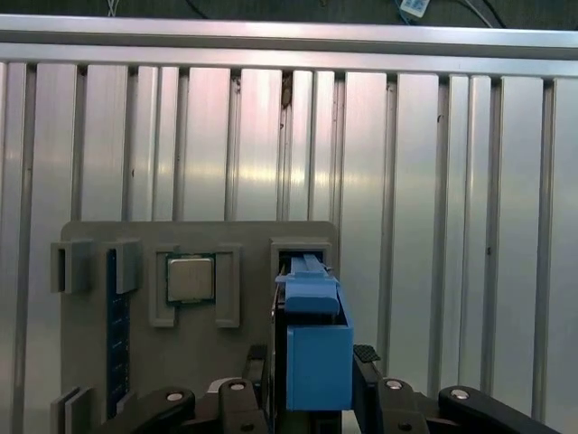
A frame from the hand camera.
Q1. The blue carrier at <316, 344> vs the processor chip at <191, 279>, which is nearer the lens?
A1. blue carrier

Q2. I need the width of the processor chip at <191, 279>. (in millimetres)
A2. 32

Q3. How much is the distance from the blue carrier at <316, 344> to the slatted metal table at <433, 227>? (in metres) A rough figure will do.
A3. 0.19

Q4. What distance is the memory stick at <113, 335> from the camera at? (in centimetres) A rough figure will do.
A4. 24

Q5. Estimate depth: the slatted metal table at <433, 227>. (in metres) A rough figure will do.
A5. 0.27

